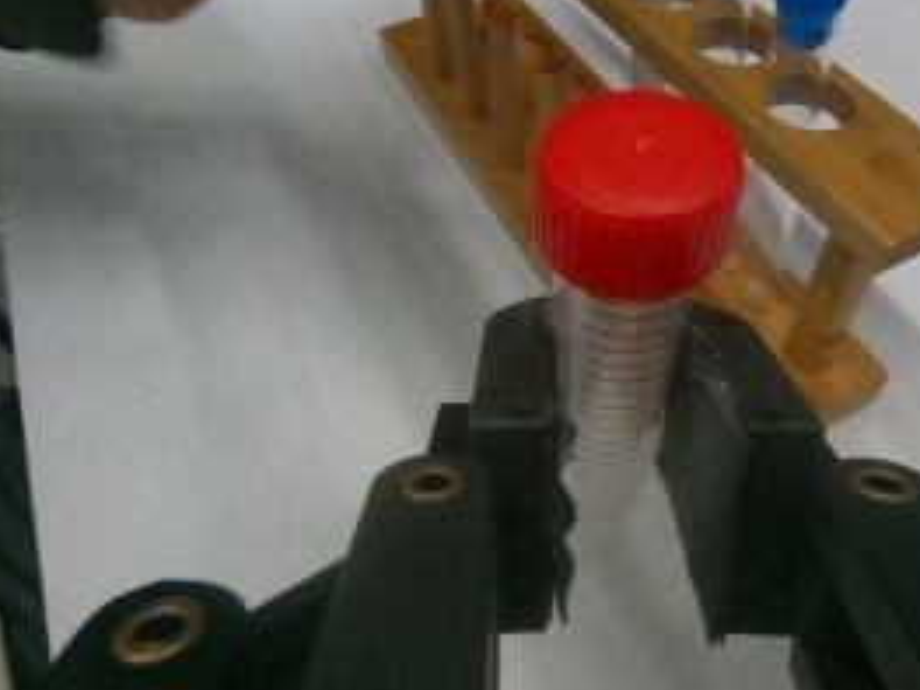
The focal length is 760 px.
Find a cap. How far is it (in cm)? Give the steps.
Pixel: (638, 166)
Edge pixels: (640, 92), (640, 299)
Span in the image = 299 − 92 = 207 px
True span ≈ 1.9 cm
Depth = focal length × true span / span in the image = 760 × 1.9 / 207 = 7.0 cm
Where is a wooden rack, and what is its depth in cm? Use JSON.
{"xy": [494, 85], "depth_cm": 25.1}
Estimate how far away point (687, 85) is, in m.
0.197
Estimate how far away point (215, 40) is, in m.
0.354
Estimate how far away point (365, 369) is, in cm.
24.1
